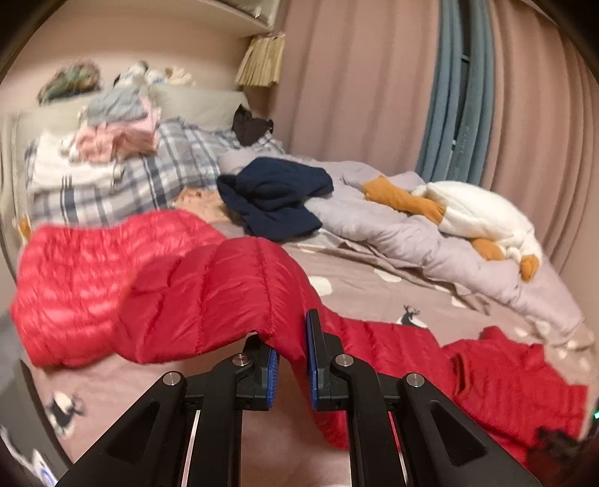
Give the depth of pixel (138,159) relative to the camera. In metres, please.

0.489 metres

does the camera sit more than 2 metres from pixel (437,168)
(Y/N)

N

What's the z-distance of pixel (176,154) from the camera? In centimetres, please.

60.0 centimetres

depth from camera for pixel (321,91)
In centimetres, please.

110.2 centimetres

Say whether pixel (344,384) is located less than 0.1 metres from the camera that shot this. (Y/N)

Y

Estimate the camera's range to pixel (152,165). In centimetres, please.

52.2 centimetres

